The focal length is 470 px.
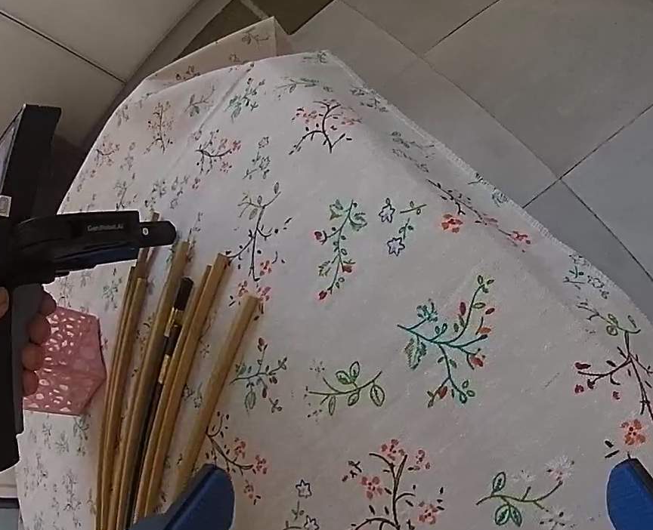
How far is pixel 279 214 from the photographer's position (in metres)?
0.280

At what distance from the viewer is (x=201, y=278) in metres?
0.302

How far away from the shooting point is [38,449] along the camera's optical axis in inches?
17.78

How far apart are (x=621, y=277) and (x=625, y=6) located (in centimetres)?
39.1

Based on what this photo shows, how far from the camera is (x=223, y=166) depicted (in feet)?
1.101

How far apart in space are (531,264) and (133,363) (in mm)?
295

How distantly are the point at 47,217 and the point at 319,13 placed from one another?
0.752 meters

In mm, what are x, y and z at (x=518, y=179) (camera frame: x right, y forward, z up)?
(205, 477, 100)

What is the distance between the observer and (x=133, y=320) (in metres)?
0.346

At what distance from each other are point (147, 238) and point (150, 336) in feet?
0.229

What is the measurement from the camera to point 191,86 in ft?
1.325

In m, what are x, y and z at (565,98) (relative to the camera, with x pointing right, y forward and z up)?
(0.266, 0.471, 0.207)

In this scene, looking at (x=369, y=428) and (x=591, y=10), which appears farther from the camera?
(x=591, y=10)

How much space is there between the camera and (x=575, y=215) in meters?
0.426

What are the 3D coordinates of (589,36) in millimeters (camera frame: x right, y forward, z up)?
(311, 476, 310)

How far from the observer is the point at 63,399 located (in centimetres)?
35.5

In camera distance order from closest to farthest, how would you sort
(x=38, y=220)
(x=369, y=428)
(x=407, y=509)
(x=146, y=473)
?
(x=407, y=509)
(x=369, y=428)
(x=38, y=220)
(x=146, y=473)

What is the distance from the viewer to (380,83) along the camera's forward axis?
652mm

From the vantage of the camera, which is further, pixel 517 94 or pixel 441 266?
pixel 517 94

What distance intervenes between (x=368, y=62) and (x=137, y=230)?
52.3 cm

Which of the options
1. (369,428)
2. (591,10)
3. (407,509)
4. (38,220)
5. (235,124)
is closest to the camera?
(407,509)

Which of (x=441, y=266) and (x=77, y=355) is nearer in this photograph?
(x=441, y=266)

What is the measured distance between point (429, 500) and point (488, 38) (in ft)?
1.959
